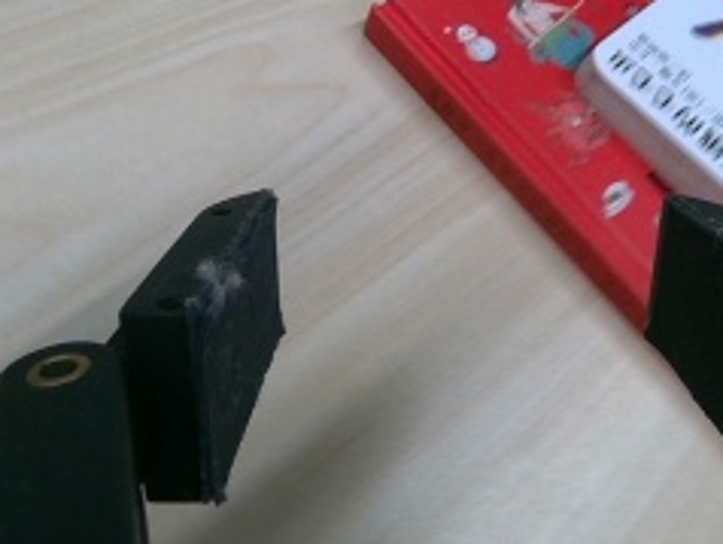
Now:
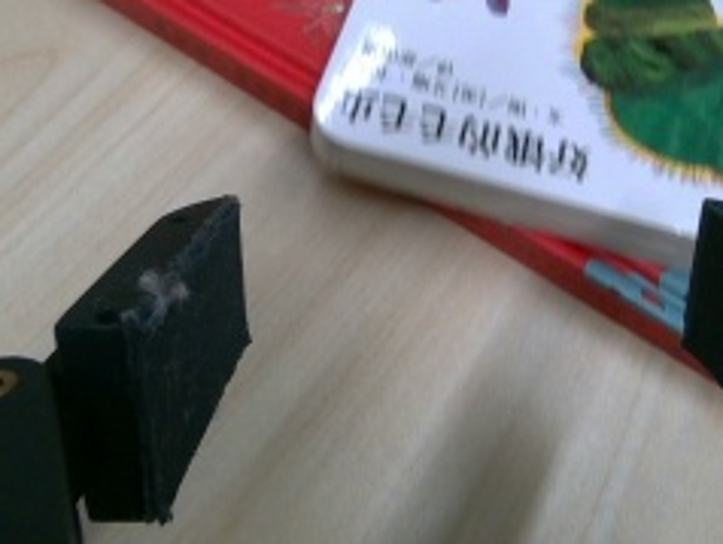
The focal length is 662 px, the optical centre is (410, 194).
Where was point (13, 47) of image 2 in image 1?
[312, 75]
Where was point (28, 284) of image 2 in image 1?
[305, 280]
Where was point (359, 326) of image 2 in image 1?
[549, 391]
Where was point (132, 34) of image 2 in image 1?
[403, 91]
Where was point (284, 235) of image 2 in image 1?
[501, 298]
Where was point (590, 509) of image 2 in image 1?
out of view
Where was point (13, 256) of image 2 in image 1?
[296, 254]
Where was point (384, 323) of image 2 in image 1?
[568, 395]
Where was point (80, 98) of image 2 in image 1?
[359, 135]
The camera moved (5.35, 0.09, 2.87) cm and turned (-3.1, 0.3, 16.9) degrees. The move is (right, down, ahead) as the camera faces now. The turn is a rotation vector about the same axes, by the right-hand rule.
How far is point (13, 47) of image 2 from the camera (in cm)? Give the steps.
Same point in image 1: (312, 75)
Lens distortion: small
With the camera's turn undone = (312, 75) rotated by (3.1, -0.3, -16.9) degrees = (272, 73)
Shift in x = 272 - 13 = 259 px
Pixels from centre = 272 - 410 = -138 px
Depth = (focal length * move right - pixels from centre * move ahead) / shift = (662 * 5.35 - (-138) * 2.87) / 259 = (3541.7 - (-396.06)) / 259 = 3937.76 / 259 = 15.2 cm
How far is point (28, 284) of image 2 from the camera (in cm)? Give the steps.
Same point in image 1: (305, 280)
Lens distortion: small
With the camera's turn undone = (305, 280) rotated by (3.1, -0.3, -16.9) degrees = (326, 271)
Shift in x = 326 - 28 = 298 px
Pixels from centre = 326 - 410 = -84 px
Depth = (focal length * move right - pixels from centre * move ahead) / shift = (662 * 5.35 - (-84) * 2.87) / 298 = (3541.7 - (-241.08)) / 298 = 3782.78 / 298 = 12.7 cm
